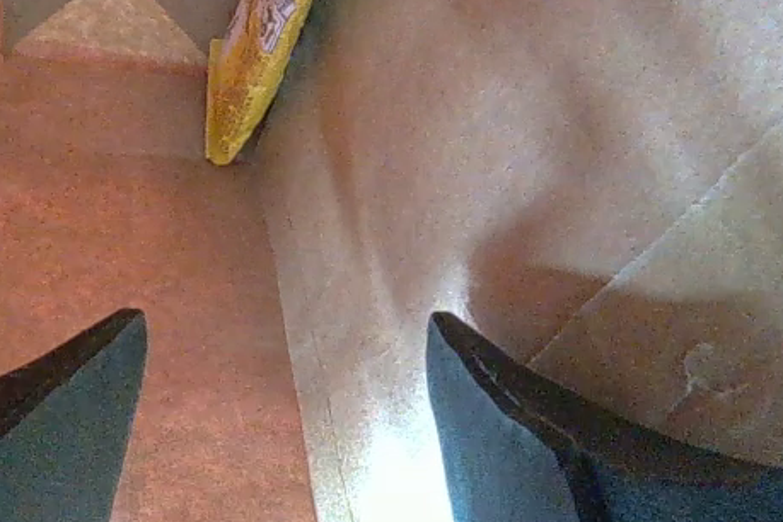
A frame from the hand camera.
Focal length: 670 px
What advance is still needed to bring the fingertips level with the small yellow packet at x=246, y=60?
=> 139 mm.
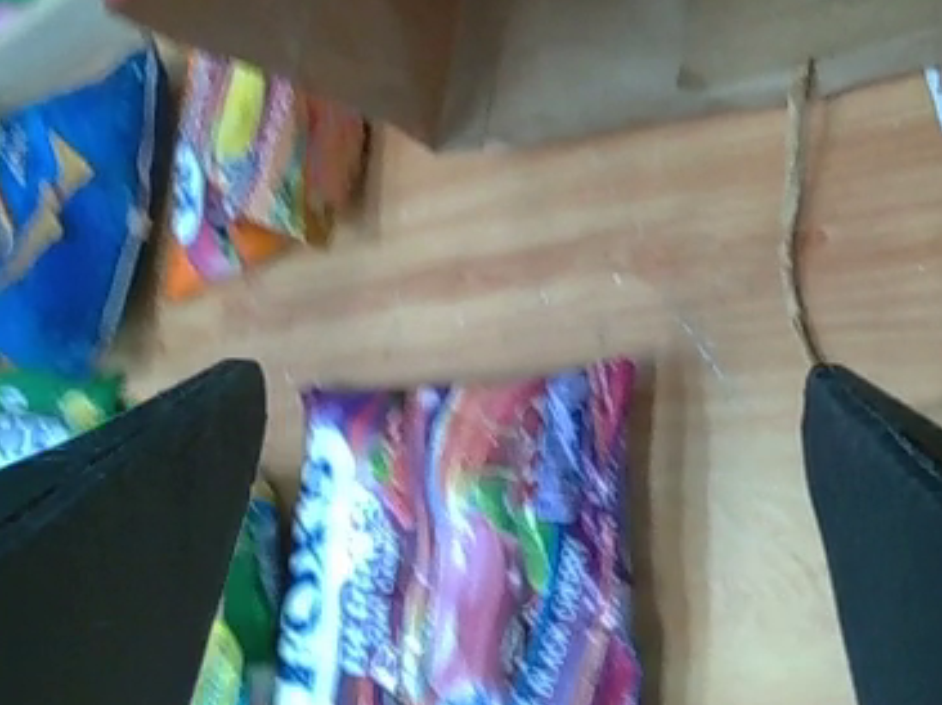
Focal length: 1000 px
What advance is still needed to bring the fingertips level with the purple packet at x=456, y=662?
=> 13 mm.
